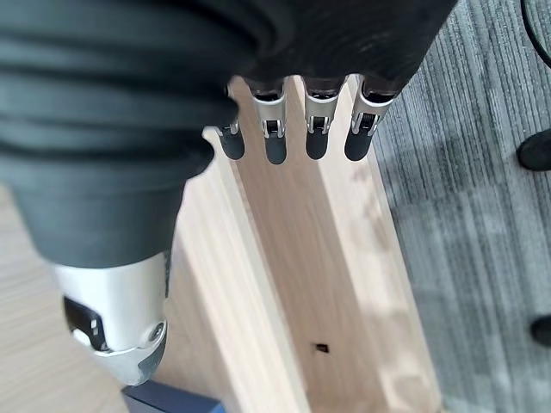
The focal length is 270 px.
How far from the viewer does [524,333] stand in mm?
515

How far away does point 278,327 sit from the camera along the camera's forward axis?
28.9cm

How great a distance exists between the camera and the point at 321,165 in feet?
1.993

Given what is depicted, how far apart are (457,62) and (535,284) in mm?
425

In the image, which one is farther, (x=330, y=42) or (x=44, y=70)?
(x=330, y=42)

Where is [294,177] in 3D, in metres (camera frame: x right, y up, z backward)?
(0.076, 0.102, -0.652)

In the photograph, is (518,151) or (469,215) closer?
(518,151)

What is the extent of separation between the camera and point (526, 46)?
0.426 metres

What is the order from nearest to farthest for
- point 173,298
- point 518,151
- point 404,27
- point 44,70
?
point 44,70 < point 404,27 < point 173,298 < point 518,151

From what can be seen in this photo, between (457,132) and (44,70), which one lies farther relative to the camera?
(457,132)

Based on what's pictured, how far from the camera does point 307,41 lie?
0.064m

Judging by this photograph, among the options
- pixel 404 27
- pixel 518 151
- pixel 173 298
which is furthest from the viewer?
pixel 518 151

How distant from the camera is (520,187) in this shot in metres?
0.474

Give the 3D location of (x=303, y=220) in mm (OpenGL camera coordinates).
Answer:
(100, -1, -664)

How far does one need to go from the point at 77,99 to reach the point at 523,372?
2.615 ft

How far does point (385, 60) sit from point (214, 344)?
0.354m

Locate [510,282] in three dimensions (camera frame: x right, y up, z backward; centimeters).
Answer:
(46.9, -11.7, -51.1)

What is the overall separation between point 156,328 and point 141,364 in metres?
0.013

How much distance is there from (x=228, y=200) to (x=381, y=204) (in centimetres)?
41.1

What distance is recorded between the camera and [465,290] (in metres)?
0.560

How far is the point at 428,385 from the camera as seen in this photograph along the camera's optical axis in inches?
22.89

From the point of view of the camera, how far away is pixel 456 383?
60.8 centimetres

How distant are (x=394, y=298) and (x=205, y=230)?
1.533 feet
